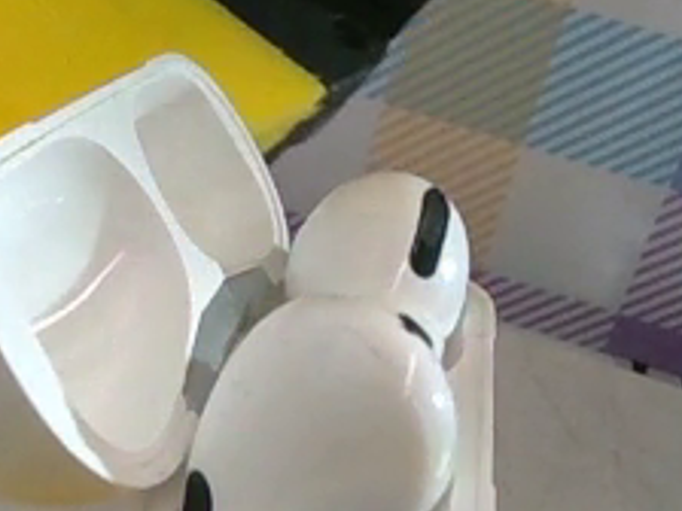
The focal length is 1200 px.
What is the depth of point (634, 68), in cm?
67.5
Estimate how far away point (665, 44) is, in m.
0.665
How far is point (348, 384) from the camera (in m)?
0.064
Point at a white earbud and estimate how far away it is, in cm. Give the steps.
Pixel: (324, 442)
Opposite edges: (198, 420), (451, 457)
Size in the image = √((451 - 198)² + (457 - 420)²) = 256 px
Actual size ≈ 1.4 cm
Distance = focal length × actual size / size in the image = 1200 × 1.4 / 256 = 6.6 cm
